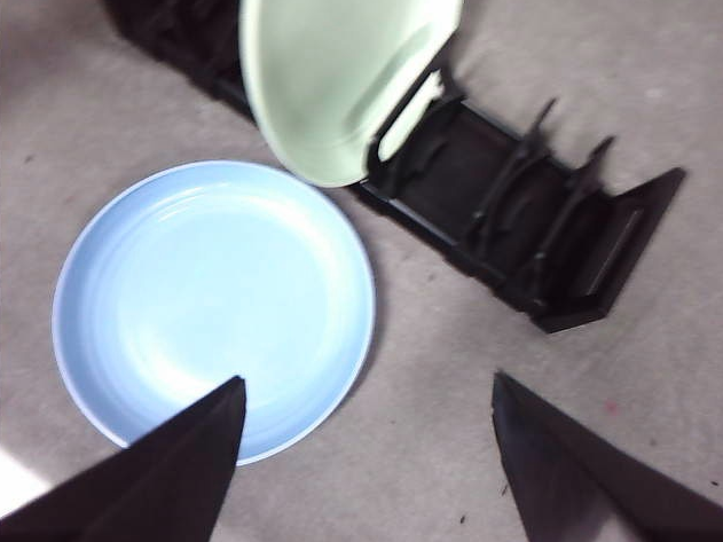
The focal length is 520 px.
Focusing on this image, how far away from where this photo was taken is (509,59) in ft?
1.430

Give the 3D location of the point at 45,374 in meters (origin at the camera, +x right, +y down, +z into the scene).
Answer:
(-0.206, 0.067, 0.341)

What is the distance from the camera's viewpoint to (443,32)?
0.378m

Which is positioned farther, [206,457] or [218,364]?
[218,364]

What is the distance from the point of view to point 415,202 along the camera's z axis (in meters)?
0.389

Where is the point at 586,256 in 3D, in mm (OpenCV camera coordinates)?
(159, -11, 365)

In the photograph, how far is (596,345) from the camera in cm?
38.2

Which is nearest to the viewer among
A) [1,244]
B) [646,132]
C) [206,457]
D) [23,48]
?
[206,457]

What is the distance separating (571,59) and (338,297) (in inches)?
11.45

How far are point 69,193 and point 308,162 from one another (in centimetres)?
17.9

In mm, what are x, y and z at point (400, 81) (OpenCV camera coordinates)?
(29, -143, 389)

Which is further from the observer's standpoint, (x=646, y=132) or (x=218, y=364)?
(x=646, y=132)

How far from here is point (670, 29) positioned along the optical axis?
1.512 ft

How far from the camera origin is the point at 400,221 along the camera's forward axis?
0.380m

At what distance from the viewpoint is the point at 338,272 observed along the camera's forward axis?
36.9 cm

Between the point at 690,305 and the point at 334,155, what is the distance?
296mm

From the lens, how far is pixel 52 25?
39.9 centimetres

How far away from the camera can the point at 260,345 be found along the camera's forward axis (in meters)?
0.355

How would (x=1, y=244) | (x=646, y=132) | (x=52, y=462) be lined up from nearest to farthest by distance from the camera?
(x=52, y=462)
(x=1, y=244)
(x=646, y=132)

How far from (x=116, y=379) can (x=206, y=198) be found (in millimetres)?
136

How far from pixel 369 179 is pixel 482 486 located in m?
0.224

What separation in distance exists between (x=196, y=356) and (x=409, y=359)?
146 millimetres

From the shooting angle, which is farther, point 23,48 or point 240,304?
point 23,48
